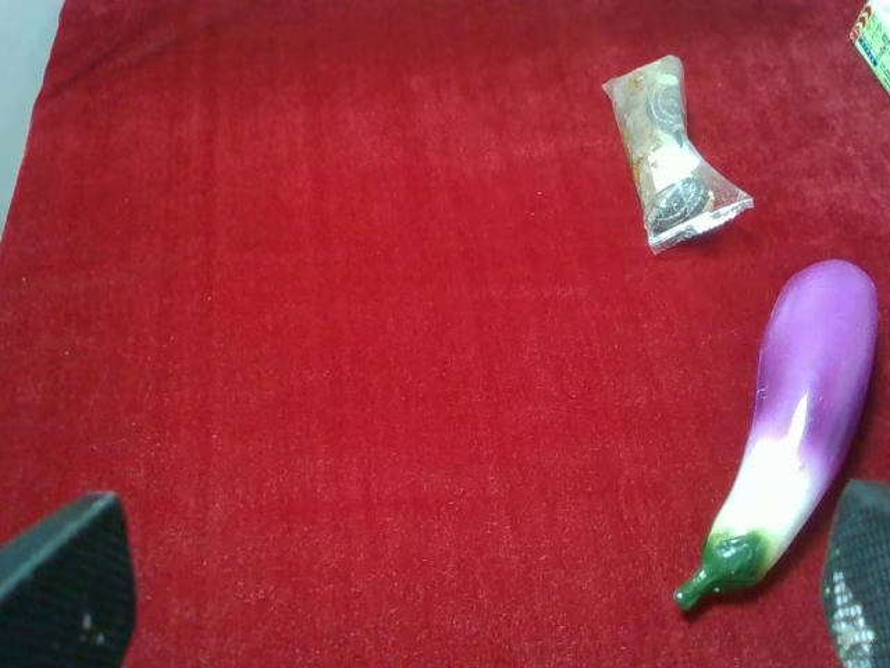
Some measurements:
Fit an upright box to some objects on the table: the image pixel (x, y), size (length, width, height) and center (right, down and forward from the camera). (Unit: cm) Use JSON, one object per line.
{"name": "purple eggplant", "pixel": [816, 356], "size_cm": [18.3, 4.7, 4.4], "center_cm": [15.7, 4.4, 39.1]}
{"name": "clear plastic snack package", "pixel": [682, 196], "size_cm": [12.8, 5.2, 3.9], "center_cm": [12.7, -10.7, 49.4]}

